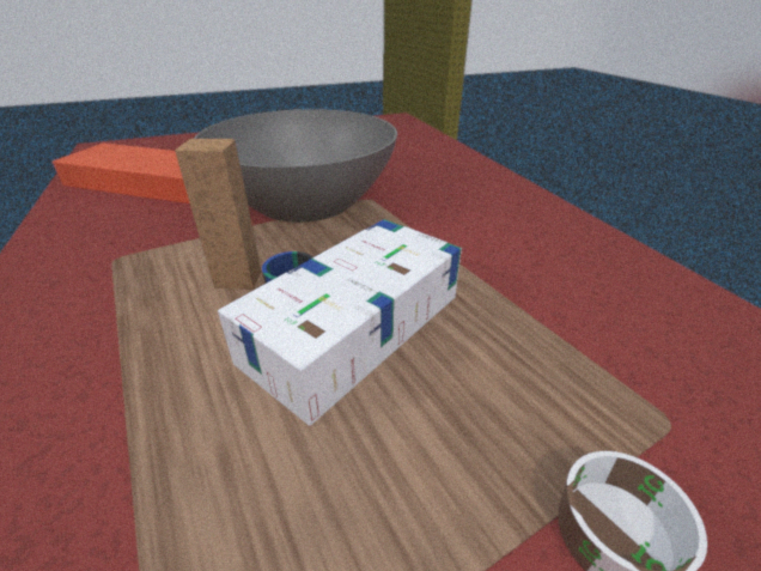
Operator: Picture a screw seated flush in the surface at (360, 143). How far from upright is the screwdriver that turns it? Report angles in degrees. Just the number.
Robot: 60
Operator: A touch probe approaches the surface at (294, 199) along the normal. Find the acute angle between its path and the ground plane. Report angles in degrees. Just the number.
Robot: 33
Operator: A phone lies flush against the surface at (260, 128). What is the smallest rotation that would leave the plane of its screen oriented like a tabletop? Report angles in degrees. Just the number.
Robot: 69
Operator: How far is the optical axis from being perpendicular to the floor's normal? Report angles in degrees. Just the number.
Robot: 36
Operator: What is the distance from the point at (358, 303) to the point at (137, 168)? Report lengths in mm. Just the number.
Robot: 334
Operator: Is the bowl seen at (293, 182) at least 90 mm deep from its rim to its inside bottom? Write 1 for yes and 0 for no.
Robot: 0
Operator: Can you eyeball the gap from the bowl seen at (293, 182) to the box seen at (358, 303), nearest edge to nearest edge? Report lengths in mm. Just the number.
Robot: 58
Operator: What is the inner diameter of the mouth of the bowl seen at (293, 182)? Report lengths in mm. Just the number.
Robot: 177
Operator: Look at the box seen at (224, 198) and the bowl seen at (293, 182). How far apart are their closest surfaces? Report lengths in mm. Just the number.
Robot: 40
